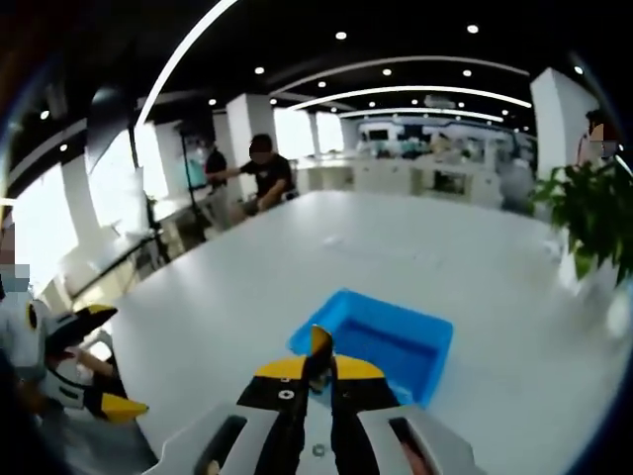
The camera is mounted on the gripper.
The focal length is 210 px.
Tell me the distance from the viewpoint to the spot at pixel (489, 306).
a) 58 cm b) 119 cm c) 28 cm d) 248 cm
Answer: c
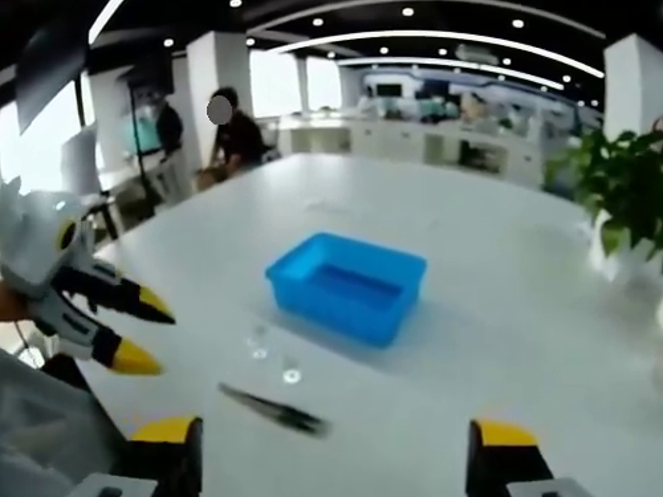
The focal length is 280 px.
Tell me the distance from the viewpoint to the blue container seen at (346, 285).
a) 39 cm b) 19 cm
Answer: a
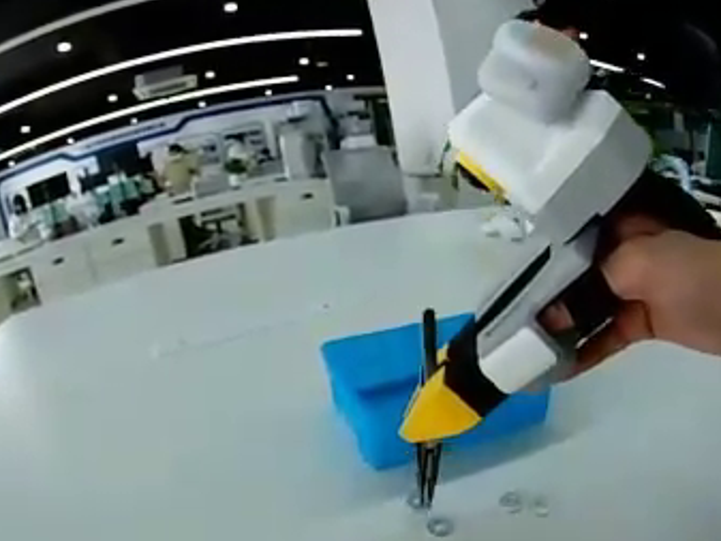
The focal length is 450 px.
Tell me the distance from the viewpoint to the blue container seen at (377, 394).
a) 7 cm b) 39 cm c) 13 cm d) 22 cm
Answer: b
